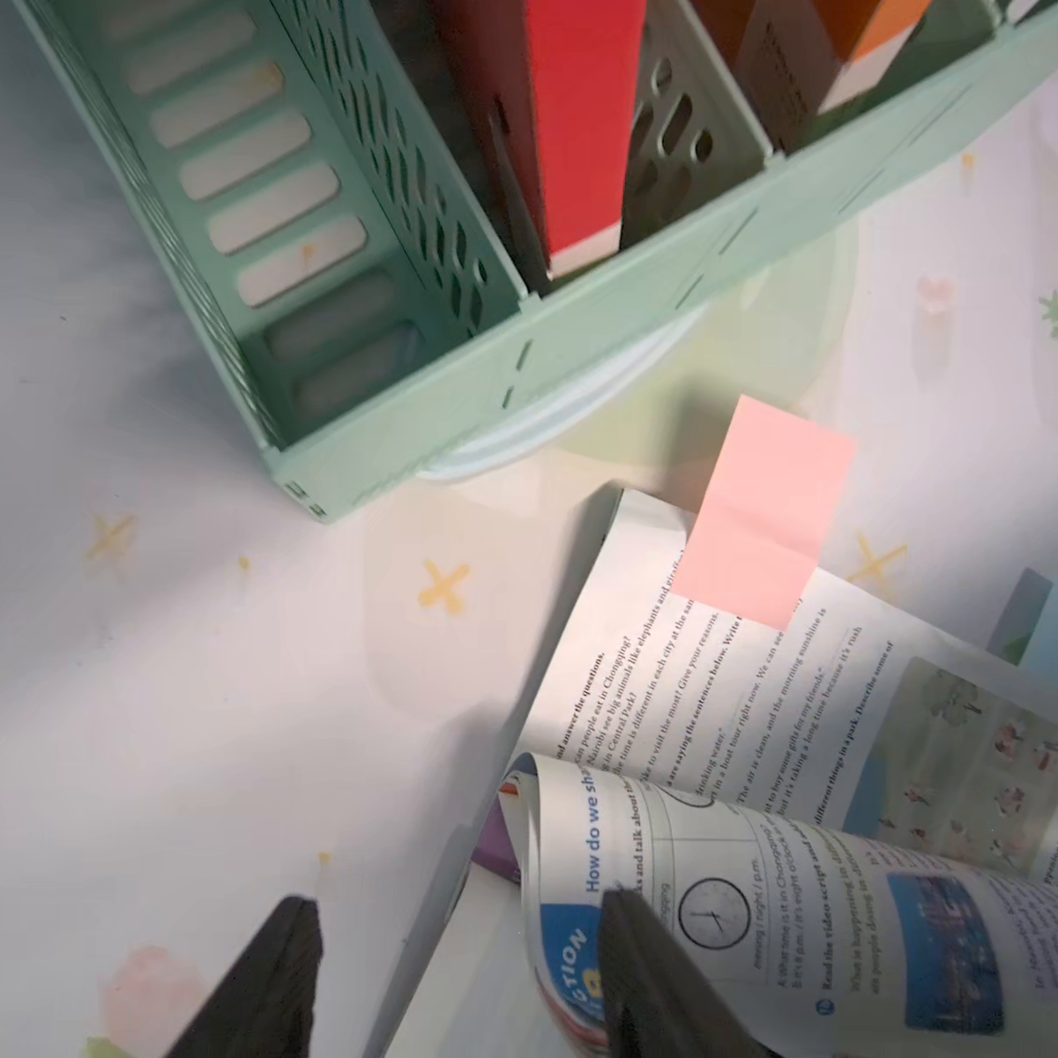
If this image loads line by line from the bottom up, which of the pink sticky note or the book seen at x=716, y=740 appears on screen first?
The book.

If a printer prints this photo starting from its bottom edge, which of the book or the pink sticky note gets printed first?
The book.

To drag the pink sticky note toward the middle of the image, which side of it do you hold, left or right?
Left.

